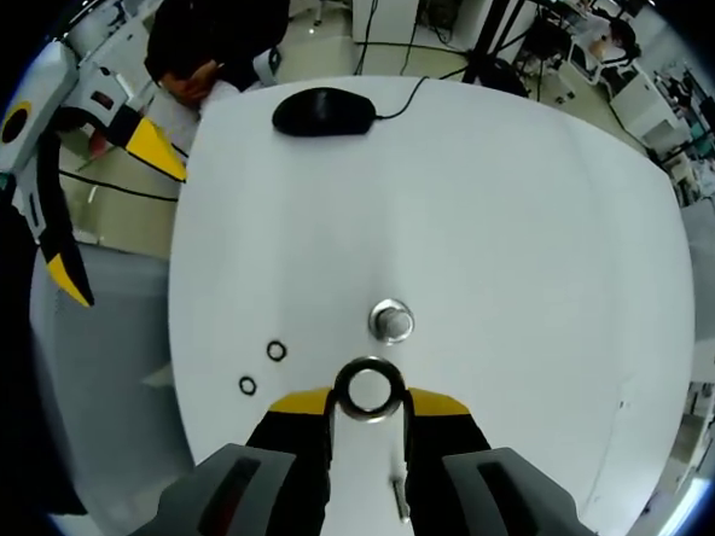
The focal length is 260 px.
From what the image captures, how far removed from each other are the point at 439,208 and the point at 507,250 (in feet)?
0.269

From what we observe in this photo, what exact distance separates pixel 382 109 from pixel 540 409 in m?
0.381

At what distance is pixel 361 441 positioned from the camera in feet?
0.637

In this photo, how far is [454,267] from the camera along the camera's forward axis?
22.2 cm

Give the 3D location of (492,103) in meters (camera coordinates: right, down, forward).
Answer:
(0.182, -0.228, 0.261)

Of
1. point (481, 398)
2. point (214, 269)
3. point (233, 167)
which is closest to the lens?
point (481, 398)

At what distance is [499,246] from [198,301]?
0.303 metres

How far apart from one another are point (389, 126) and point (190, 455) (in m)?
0.452

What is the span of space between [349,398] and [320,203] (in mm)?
174

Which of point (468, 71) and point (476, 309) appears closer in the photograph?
point (476, 309)

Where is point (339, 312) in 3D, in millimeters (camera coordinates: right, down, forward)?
(-15, 38, 216)

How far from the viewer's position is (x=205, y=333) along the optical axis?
0.214 m

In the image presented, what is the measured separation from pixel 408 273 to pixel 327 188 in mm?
110

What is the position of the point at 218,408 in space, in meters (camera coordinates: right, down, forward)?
(-0.140, 0.139, 0.200)

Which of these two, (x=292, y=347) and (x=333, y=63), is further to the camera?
(x=333, y=63)

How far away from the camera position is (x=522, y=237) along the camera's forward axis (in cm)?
22.7

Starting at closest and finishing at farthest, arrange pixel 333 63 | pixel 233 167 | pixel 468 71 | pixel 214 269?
1. pixel 214 269
2. pixel 233 167
3. pixel 468 71
4. pixel 333 63

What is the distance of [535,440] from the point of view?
185mm

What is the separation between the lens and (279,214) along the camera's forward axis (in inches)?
9.21

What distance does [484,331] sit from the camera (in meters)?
0.211

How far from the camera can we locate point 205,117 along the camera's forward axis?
265 millimetres

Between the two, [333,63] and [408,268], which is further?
[333,63]

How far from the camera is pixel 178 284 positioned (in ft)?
0.735
